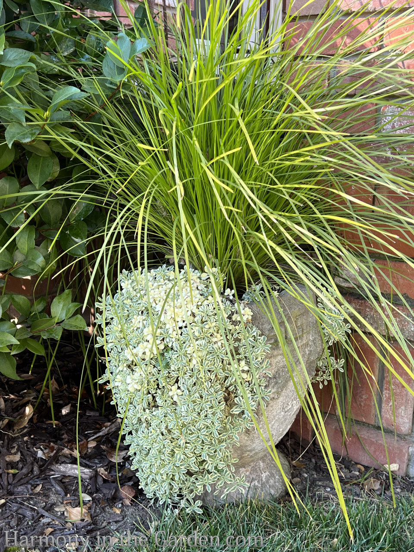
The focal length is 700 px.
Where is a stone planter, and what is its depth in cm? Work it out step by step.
Pixel: (278, 400)
Endpoints: (250, 497), (303, 286)
Size in pixels = sqrt((303 - 250)^2 + (497 - 286)^2) = 218 px
Physical size ≈ 38.8 cm
Depth = focal length * physical size / size in pixels = 700 * 38.8 / 218 = 124.6 cm
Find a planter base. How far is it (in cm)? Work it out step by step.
Pixel: (257, 482)
Endpoints: (204, 503), (289, 468)
Size in pixels = sqrt((289 - 204)^2 + (503 - 468)^2) = 92 px
Physical size ≈ 17.4 cm
Depth = focal length * physical size / size in pixels = 700 * 17.4 / 92 = 132.4 cm
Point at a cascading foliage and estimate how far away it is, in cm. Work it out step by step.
Pixel: (181, 379)
Endpoints: (164, 265), (196, 510)
Size in pixels = sqrt((196 - 164)^2 + (510 - 265)^2) = 247 px
Physical size ≈ 41.3 cm
Depth = focal length * physical size / size in pixels = 700 * 41.3 / 247 = 117.0 cm
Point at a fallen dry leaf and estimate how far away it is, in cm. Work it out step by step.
Pixel: (73, 471)
Endpoints: (50, 467), (94, 473)
Size in pixels = sqrt((94 - 50)^2 + (473 - 467)^2) = 44 px
Physical size ≈ 8.6 cm
Depth = focal length * physical size / size in pixels = 700 * 8.6 / 44 = 136.8 cm
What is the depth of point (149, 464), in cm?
120.7
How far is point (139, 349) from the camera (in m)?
1.17
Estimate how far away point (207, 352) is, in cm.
115.6
